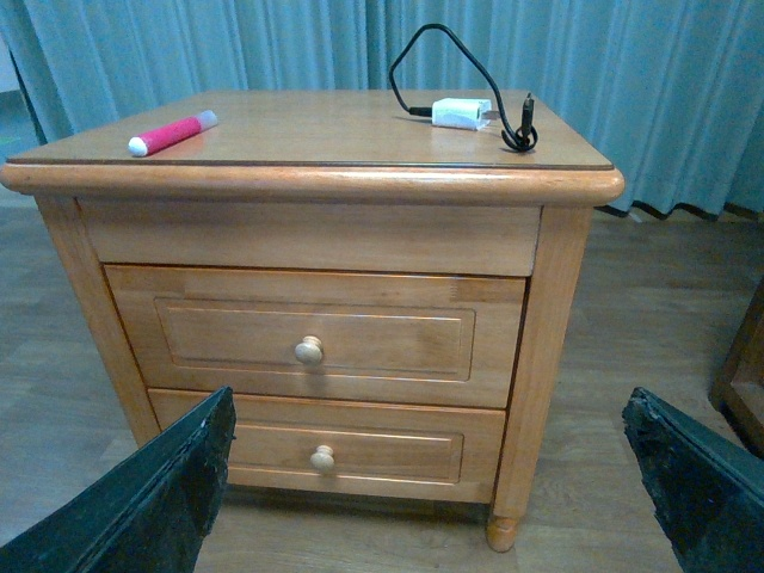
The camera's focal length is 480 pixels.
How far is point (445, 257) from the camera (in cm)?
37.4
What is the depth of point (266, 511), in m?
0.64
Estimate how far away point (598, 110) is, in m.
1.22
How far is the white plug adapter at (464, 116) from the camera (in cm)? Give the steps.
True size ≈ 2.7 cm
Edges: (464, 98), (464, 128)
Size in the image = 128 - 98 = 30 px
Distance from the camera = focal length × true size / size in the image = 480 × 2.7 / 30 = 43.2 cm
